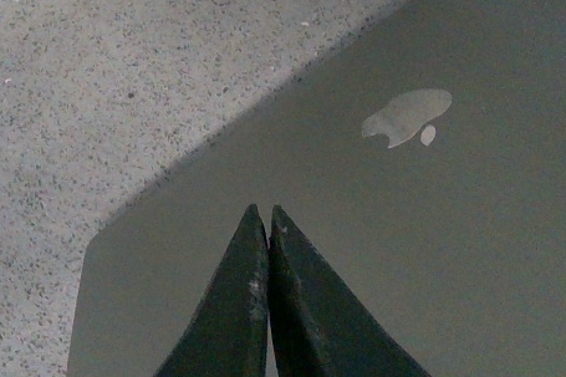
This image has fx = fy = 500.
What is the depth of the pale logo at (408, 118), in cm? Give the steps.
Real size ≈ 3.9 cm
Edge pixels: (364, 122), (442, 115)
Size in pixels = √((442 - 364)² + (122 - 115)²) = 78 px
Depth = focal length × real size / size in pixels = 500 × 3.9 / 78 = 25.0 cm
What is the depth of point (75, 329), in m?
0.266
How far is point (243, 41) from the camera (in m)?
0.301
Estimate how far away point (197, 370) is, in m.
0.060
